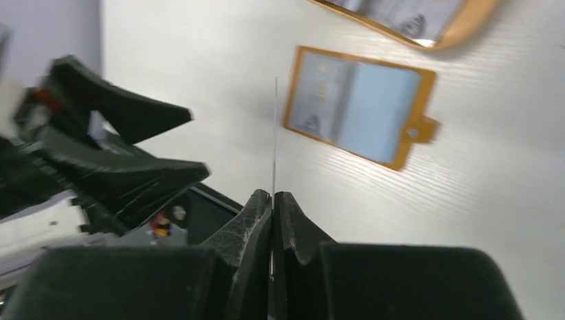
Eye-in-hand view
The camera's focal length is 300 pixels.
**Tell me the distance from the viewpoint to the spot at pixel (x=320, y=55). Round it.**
13 inches

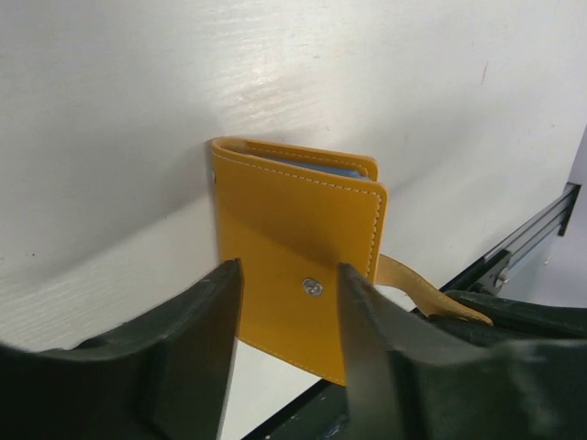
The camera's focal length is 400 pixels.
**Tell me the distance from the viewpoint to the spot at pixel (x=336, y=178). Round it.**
6 inches

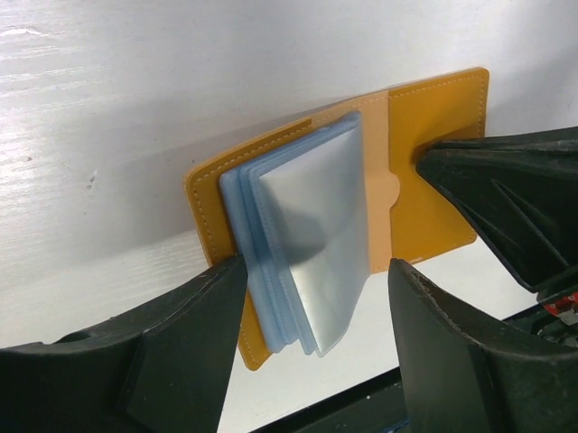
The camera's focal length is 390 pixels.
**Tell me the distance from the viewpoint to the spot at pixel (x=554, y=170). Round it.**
5 inches

